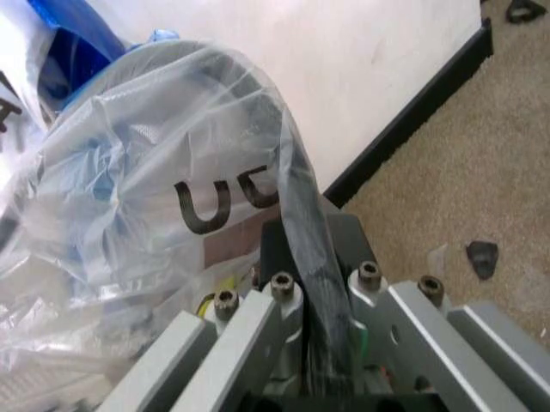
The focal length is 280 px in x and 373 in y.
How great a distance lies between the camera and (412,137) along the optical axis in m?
0.521

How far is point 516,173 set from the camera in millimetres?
399

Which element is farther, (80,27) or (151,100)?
(80,27)

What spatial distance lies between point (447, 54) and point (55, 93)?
0.573 m

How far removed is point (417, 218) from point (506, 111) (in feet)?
0.621

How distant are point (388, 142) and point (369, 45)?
0.147m

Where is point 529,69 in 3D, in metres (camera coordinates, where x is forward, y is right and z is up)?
(0.446, 0.416, 0.169)

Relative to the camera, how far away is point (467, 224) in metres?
0.412

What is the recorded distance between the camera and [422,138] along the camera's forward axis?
50.9 cm

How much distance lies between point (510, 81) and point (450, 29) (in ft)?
0.383

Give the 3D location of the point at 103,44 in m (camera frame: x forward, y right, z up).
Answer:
(0.261, -0.160, 0.117)

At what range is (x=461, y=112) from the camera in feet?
1.595

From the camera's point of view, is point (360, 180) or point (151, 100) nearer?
point (151, 100)

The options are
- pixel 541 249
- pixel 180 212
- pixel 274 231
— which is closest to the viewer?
pixel 274 231

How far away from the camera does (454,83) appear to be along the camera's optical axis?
1.641 feet

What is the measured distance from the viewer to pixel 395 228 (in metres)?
0.474

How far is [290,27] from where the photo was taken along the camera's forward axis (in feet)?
1.254
